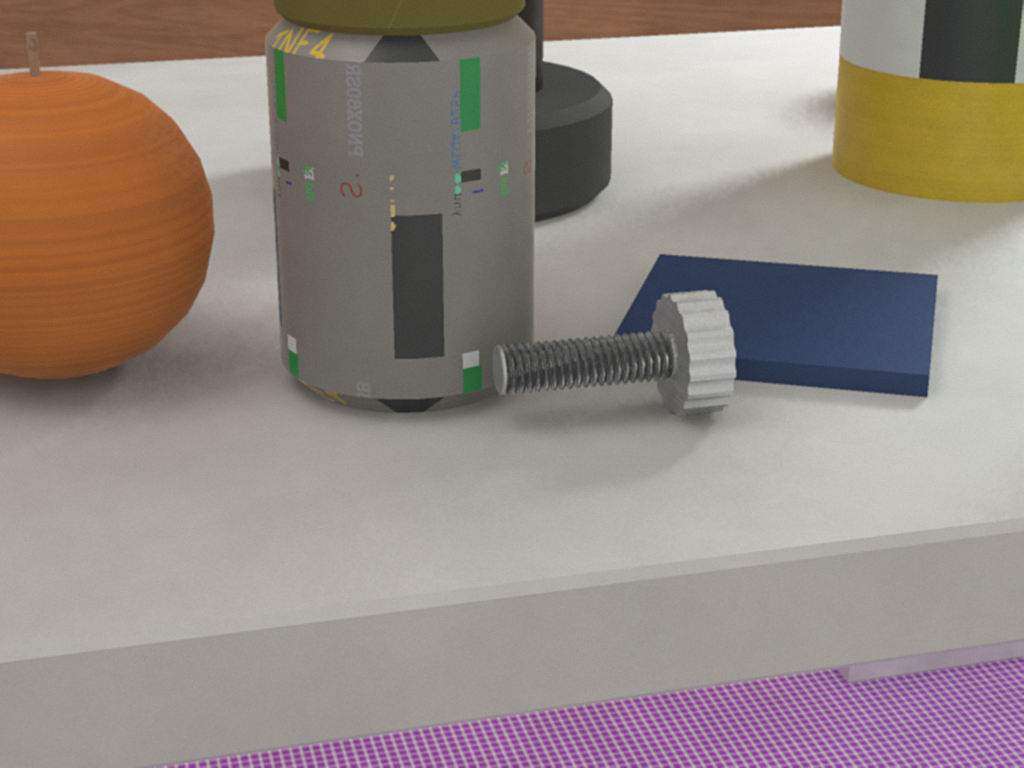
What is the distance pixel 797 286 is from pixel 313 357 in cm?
14.6

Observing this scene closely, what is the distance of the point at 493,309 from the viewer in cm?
41.5

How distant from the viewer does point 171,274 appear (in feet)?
1.381

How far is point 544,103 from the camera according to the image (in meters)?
0.569

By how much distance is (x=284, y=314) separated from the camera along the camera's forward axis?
16.79 inches

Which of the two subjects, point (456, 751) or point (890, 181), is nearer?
point (890, 181)

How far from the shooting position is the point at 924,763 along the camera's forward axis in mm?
1755

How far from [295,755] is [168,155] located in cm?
141.8

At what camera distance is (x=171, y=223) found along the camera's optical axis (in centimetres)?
41.8

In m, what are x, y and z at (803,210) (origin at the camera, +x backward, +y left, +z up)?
(-0.581, -0.095, 0.057)

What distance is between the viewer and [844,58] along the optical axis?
0.610 m

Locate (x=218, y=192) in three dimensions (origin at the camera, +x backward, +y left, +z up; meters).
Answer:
(-0.601, 0.099, 0.065)

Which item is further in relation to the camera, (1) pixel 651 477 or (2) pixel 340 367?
(2) pixel 340 367

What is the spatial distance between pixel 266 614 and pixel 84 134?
136mm

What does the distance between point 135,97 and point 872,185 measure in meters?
0.277

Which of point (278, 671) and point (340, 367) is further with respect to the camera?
point (340, 367)

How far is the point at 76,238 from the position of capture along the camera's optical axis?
15.85 inches
